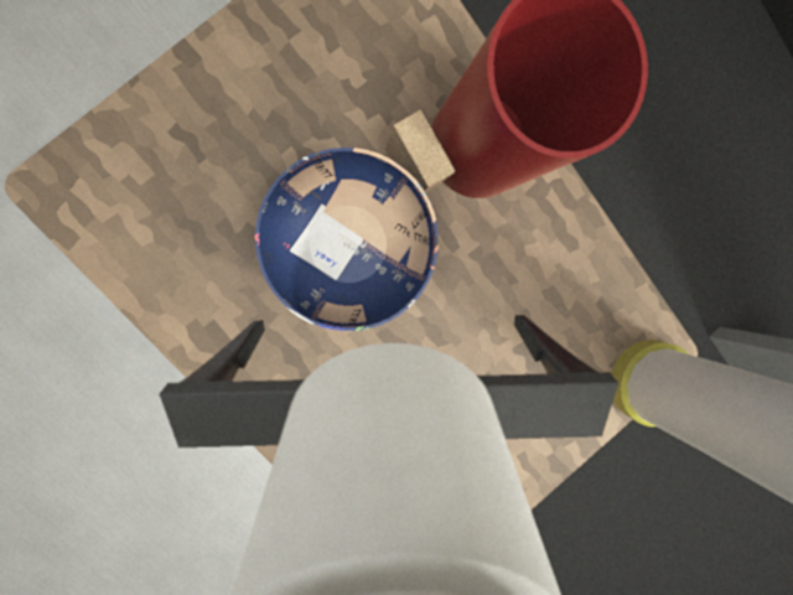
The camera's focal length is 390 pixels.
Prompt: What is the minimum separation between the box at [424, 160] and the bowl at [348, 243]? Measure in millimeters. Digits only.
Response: 4

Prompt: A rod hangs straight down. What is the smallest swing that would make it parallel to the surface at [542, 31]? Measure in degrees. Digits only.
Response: 0

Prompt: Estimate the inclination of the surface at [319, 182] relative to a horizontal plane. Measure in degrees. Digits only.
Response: 54

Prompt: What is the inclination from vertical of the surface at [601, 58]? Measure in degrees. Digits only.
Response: 0

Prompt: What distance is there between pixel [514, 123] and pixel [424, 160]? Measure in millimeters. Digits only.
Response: 132

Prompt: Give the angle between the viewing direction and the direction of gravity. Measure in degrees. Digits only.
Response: 10

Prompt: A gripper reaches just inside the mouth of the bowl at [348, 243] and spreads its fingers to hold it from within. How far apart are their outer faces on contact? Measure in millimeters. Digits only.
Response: 136

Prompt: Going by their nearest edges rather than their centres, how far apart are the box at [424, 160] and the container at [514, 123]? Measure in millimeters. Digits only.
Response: 8

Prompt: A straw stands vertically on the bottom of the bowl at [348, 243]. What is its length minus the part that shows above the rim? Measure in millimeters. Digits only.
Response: 60

